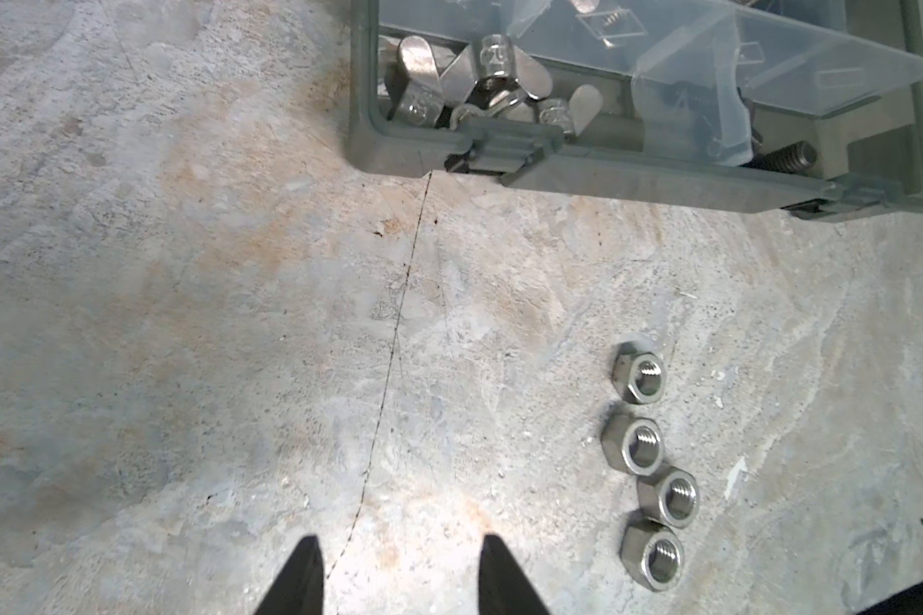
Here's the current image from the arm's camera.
If the image were cropped to keep only x >= width / 2, would the gripped nut seen at (631, 439) be cut out?
=> No.
Suppose you stand behind the camera facing the same way. Which shoulder, right or left, is the gripped nut seen at (631, 439) farther from?
=> Left.
If a scanner read this picture from top to bottom, which of the silver nut seen at (649, 551) or the gripped nut seen at (631, 439) would get scanned first?
=> The gripped nut.
